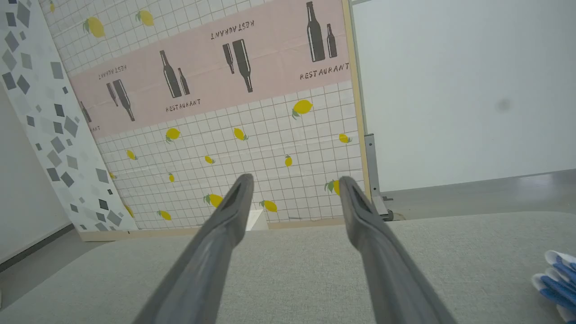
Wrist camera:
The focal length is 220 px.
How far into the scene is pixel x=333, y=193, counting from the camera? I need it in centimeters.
90.8

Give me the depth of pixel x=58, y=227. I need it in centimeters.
161.6

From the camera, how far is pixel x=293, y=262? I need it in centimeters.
34.3

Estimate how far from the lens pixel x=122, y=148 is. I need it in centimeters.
106.8

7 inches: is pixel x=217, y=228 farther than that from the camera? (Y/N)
N

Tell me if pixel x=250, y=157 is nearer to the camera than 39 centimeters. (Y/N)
N

